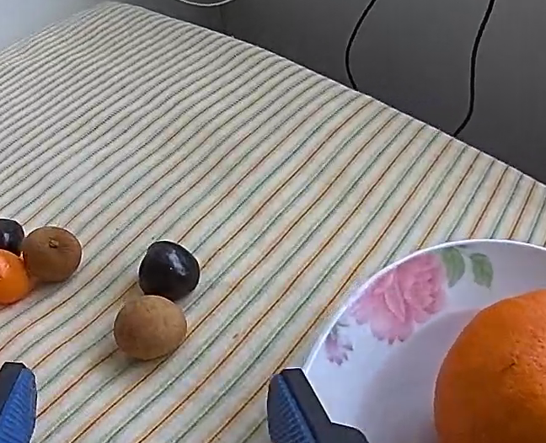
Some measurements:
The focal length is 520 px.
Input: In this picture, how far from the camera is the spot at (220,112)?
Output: 12.3 in
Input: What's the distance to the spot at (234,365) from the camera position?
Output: 7.9 in
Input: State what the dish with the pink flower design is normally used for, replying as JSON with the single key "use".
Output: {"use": "holding or serving food"}
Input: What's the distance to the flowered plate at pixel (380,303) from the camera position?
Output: 7.4 in
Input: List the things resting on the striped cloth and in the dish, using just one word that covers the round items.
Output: Fruit
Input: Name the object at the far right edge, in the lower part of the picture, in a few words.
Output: A large orange fruit
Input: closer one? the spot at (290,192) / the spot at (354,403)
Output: the spot at (354,403)
